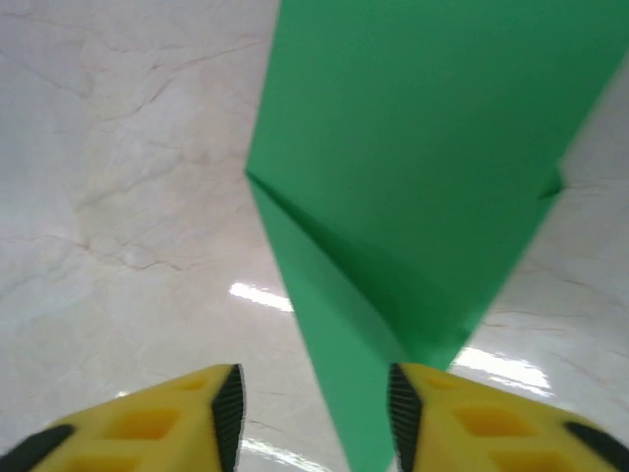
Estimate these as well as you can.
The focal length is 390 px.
Input: Quick sanity check: pixel (477, 255) more than 2 in out from the camera?
Output: yes
Input: Identify whichever of pixel (388, 317) and pixel (151, 242) lies farther from the camera.
Output: pixel (151, 242)
Input: Please report the distance between the lens and pixel (101, 137). I need it in inches.
Output: 6.5
Input: What depth does the camera see pixel (215, 435) at? I need it in inches.
Output: 2.8
Input: In this photo, does pixel (427, 291) lie less than 2.3 in from the point the shot was taken from?
Output: no
